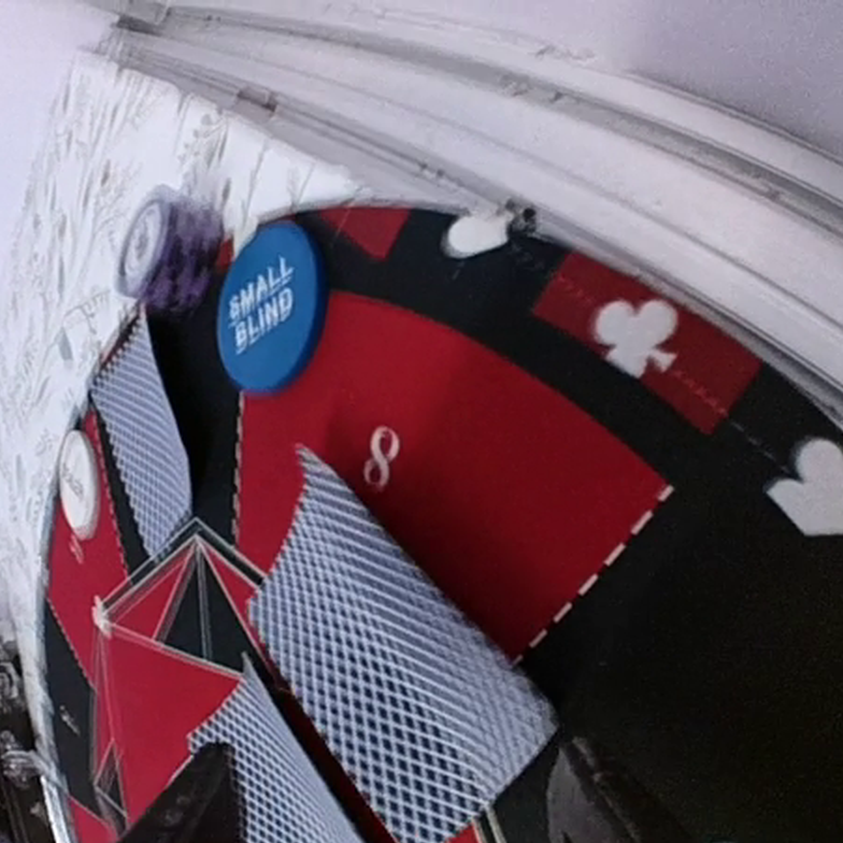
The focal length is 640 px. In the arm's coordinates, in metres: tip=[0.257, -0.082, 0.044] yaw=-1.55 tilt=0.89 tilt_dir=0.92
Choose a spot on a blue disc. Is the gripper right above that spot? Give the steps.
Blue disc: at (275, 288)
Where the gripper would land: (496, 724)
Offset right in the image ≈ -0.069 m
Offset up in the image ≈ 0.100 m
Image right, in the arm's axes = (cos(yaw), sin(yaw)) = (cos(-1.55), sin(-1.55)) = (0.021, -1.000)
Image up, in the arm's axes = (-sin(yaw), cos(yaw)) = (1.000, 0.021)
Move = offset right × image right + offset up × image up = -0.069 × (0.021, -1.000) + 0.100 × (1.000, 0.021) = (0.099, 0.071) m
New position = tip + move = (0.257, -0.082) + (0.099, 0.071) = (0.356, -0.011) m
Distance to move = √(0.099² + 0.071²) = 0.122 m
Lined up (within 0.02 m)? 0.122 ≥ 0.02, so no
